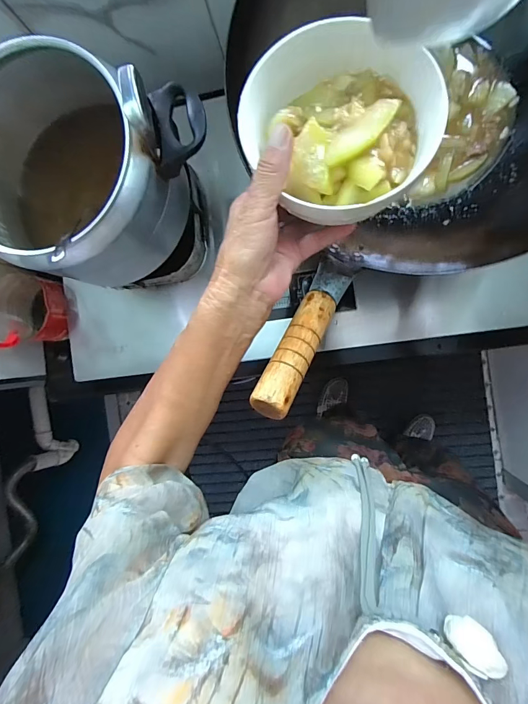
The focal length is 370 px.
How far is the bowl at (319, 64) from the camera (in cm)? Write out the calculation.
Endpoints: (237, 121), (447, 121)
Actual size ≈ 17.3 cm
Apparent size = 447 - 237 = 210 px
Distance = focal length * actual size / apparent size = 370 * 17.3 / 210 = 30.5 cm
